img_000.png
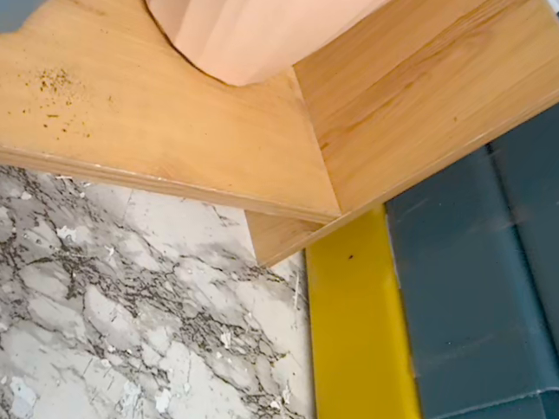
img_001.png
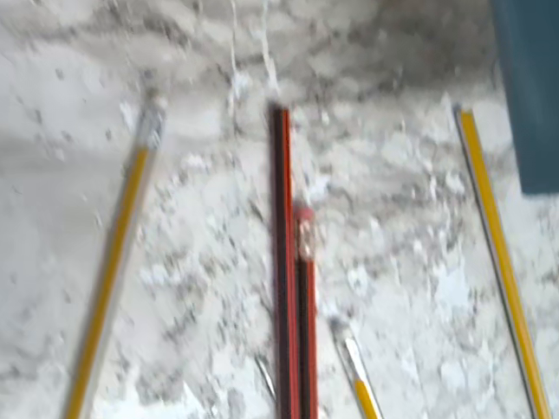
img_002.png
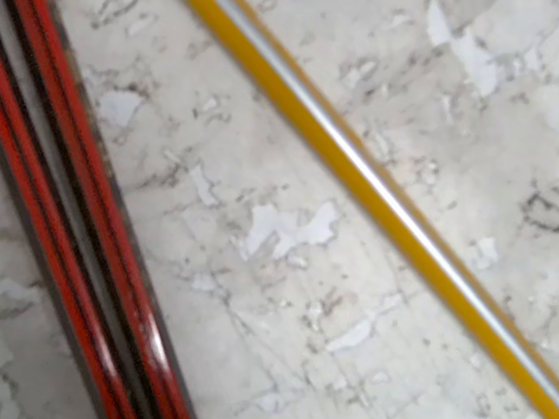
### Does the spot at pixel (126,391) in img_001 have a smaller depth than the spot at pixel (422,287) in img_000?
Yes.

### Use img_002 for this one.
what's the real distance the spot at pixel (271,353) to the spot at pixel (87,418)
Around 3.4 cm.

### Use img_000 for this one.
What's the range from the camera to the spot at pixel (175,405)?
Around 31.6 cm.

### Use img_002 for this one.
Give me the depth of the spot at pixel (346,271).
Around 11.0 cm.

